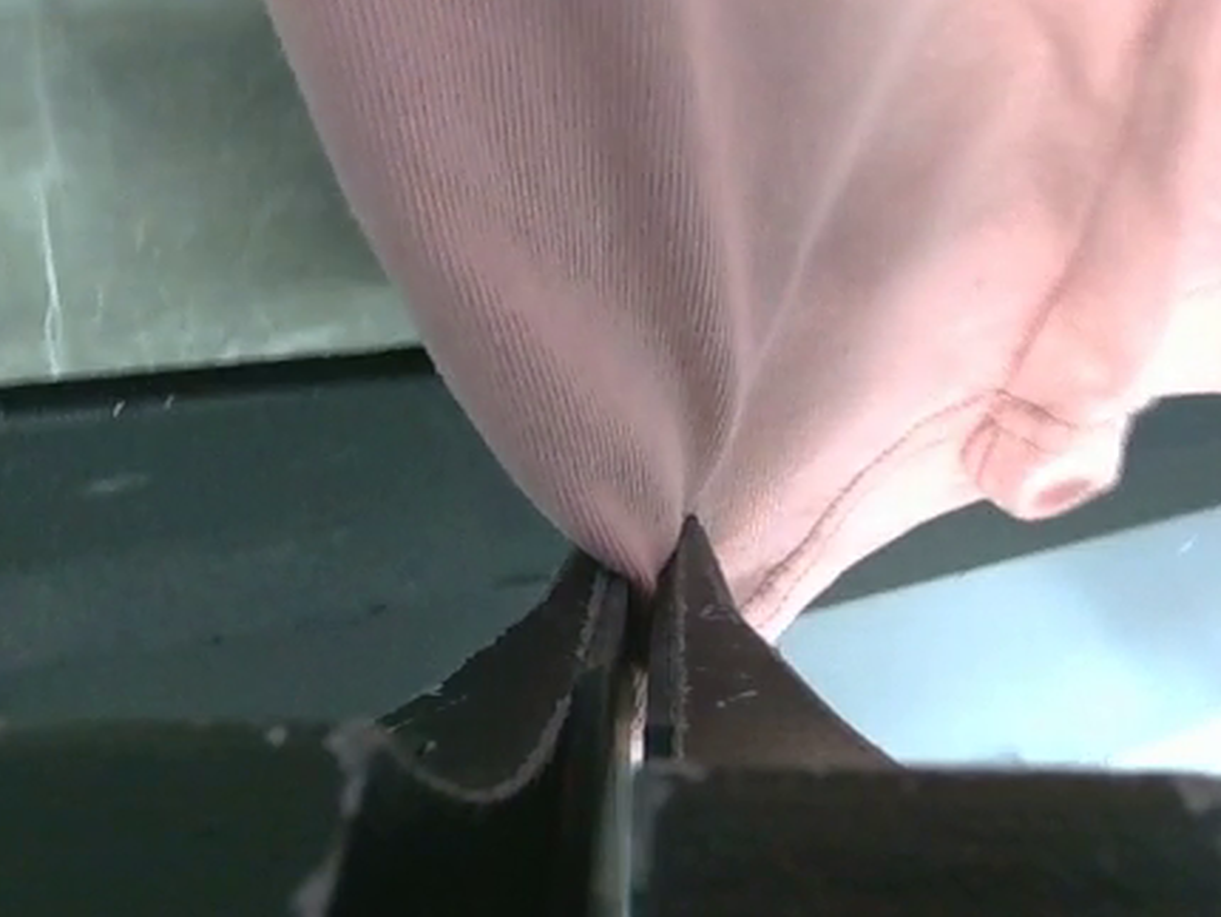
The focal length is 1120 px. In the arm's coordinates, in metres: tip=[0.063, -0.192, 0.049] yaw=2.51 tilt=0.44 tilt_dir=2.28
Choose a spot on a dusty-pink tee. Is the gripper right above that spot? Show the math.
Dusty-pink tee: at (875, 89)
Going straight down, the gripper lands at: (549, 310)
Error right in the picture ≈ 0.049 m
Error up in the picture ≈ 0.032 m
Picture right, in the arm's axes = (cos(yaw), sin(yaw)) = (cos(2.51), sin(2.51)) = (-0.807, 0.590)
Picture up, in the arm's axes = (-sin(yaw), cos(yaw)) = (-0.590, -0.807)
Move = error right × picture right + error up × picture up = 0.049 × (-0.807, 0.590) + 0.032 × (-0.590, -0.807) = (-0.058, 0.003) m
Goal = tip + move = (0.063, -0.192) + (-0.058, 0.003) = (0.005, -0.189) m
Distance to move = √((-0.058)² + 0.003²) = 0.058 m
Lined up (within 0.02 m)? 0.058 ≥ 0.02, so no
